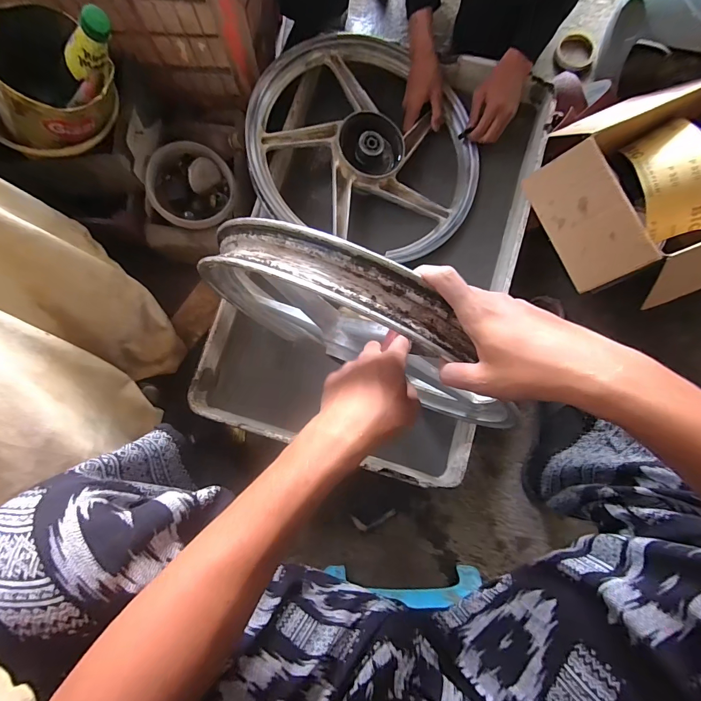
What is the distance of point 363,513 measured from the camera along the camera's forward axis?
701 millimetres

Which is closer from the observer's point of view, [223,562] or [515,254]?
[223,562]

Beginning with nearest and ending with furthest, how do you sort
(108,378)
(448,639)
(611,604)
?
(611,604) < (448,639) < (108,378)

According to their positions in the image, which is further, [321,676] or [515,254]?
[515,254]

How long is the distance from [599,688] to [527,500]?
39.8 centimetres

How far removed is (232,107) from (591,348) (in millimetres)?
849

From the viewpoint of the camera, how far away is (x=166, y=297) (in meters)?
0.74

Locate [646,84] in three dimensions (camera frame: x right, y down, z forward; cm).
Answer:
(62.9, -56.6, 78.3)

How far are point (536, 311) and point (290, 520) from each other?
9.07 inches

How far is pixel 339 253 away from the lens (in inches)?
12.35

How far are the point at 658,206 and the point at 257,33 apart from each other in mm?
786

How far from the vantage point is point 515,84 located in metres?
0.67

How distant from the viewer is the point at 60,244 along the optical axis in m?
0.50

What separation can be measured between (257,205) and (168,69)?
0.30m

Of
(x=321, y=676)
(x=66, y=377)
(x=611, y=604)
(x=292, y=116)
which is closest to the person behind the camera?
(x=611, y=604)

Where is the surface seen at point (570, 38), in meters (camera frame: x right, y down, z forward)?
(0.488, -0.692, 0.818)

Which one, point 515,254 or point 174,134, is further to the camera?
point 174,134

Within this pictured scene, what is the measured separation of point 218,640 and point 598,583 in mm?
331

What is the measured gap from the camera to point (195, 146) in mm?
651

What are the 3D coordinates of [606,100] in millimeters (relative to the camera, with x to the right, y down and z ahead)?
(496, -485, 714)

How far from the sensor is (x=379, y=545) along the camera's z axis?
69.5 centimetres

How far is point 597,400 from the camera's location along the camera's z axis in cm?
22.0

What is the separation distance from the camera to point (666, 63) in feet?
2.45
